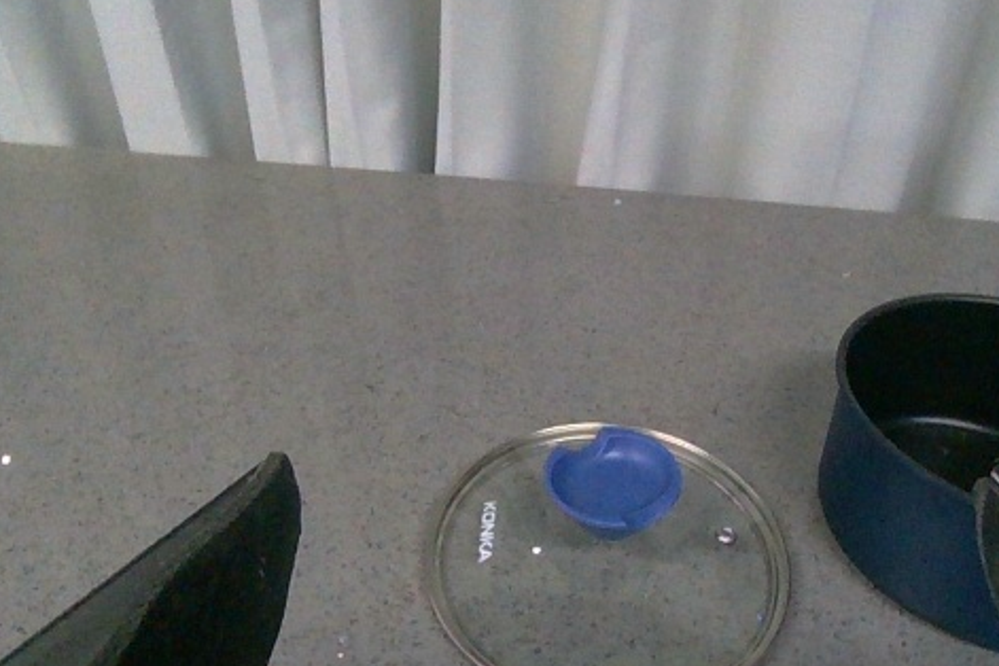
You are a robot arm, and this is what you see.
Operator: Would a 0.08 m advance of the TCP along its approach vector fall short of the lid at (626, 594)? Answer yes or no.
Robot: yes
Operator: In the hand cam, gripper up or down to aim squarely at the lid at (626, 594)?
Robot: down
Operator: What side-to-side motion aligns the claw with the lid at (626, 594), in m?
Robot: right by 0.025
